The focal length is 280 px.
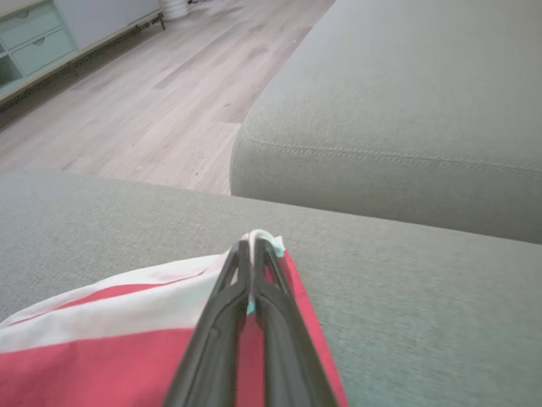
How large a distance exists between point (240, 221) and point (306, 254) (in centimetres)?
7.2

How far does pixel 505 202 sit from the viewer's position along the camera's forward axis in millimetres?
327

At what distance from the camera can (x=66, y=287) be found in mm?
209

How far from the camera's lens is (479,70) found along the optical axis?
414 mm

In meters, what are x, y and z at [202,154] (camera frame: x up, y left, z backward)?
(0.178, 0.252, -1.019)

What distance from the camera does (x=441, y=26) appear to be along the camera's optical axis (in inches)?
21.24

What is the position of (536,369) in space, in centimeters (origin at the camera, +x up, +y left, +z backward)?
(-8.5, -13.7, -14.0)

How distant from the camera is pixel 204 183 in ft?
2.896

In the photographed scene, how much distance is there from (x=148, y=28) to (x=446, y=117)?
3272 mm

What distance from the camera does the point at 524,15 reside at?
553 millimetres

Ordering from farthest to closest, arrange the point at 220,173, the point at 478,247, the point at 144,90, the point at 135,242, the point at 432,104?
the point at 144,90 > the point at 220,173 > the point at 432,104 > the point at 135,242 > the point at 478,247

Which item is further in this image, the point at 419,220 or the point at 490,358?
the point at 419,220

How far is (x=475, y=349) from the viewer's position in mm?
150

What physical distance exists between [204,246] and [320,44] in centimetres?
52.3

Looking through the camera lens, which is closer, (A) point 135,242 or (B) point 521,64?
(A) point 135,242

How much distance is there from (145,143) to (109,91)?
2.746 ft

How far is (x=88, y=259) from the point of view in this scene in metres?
0.230
